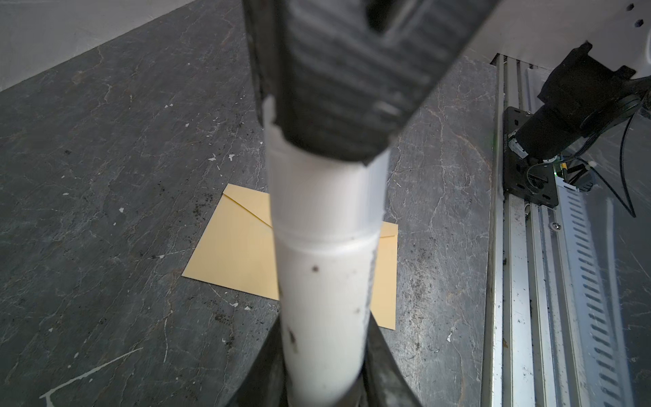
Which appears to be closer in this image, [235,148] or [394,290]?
[394,290]

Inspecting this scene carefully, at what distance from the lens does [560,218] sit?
31.4 centimetres

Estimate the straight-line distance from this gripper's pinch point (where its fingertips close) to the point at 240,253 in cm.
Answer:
17.8

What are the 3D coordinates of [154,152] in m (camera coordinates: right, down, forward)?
(-0.229, -0.050, 0.305)

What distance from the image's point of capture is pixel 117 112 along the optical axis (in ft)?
1.097

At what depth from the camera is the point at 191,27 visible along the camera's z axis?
475mm

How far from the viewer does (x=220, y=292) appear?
228 millimetres

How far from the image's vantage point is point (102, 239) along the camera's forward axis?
24.1 centimetres

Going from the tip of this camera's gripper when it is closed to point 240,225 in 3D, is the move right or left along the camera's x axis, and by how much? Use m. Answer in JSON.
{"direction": "left", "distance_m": 0.097}

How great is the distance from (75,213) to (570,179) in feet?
2.219

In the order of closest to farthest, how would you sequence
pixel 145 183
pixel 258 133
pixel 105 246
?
pixel 105 246 < pixel 145 183 < pixel 258 133

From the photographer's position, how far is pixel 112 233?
24.6 cm

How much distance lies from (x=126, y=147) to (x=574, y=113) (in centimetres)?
58.1

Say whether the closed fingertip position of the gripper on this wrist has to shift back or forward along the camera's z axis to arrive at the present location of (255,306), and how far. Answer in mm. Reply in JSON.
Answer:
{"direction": "forward", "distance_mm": 131}

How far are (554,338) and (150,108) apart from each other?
1.901 ft

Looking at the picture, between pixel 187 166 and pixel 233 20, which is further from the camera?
pixel 233 20

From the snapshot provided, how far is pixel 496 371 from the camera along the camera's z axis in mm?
218

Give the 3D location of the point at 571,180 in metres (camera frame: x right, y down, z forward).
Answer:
(0.389, -0.017, 0.358)

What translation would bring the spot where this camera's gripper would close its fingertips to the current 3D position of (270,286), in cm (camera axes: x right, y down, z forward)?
(-5.5, 3.9, 14.0)

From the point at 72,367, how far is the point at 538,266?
482 mm

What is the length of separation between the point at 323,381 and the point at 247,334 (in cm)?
18.6

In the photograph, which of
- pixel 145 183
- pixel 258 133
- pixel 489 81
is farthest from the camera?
pixel 489 81

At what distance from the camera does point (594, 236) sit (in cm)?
30.5

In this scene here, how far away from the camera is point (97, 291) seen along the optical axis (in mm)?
217

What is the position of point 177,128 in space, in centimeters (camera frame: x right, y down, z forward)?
(-21.6, -8.7, 33.1)

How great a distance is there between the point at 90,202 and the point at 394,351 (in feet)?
1.193

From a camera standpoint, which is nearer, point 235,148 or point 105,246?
point 105,246
